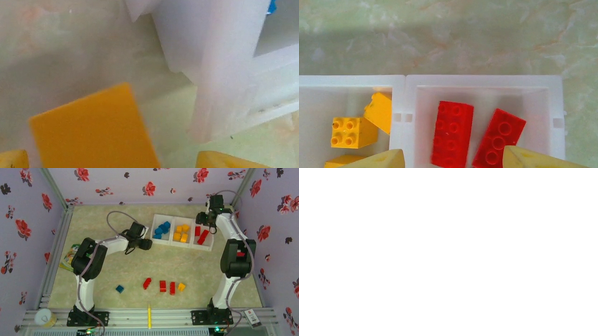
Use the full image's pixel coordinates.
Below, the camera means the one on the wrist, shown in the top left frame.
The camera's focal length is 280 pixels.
fingertip-to-tilted yellow brick at (97, 166) distance (cm) = 1.5
